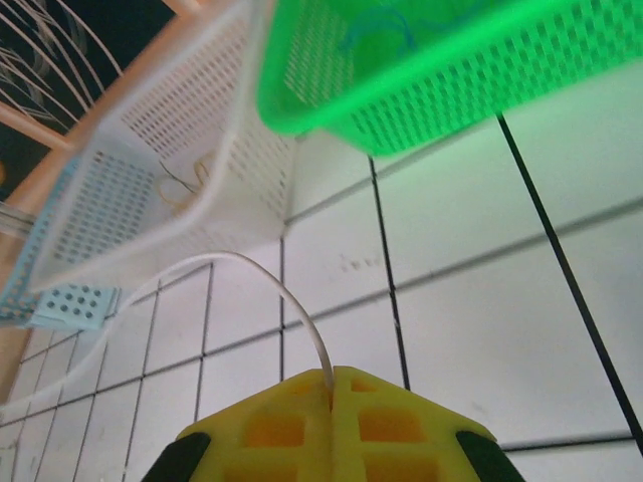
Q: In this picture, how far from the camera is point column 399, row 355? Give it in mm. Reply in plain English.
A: Maybe 243 mm.
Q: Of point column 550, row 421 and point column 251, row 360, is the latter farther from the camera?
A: Yes.
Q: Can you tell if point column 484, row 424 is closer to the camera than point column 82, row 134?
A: Yes.
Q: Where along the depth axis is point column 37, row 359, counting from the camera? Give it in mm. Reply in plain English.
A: Roughly 628 mm from the viewpoint.
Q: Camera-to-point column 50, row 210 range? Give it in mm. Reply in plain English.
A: The depth is 664 mm.
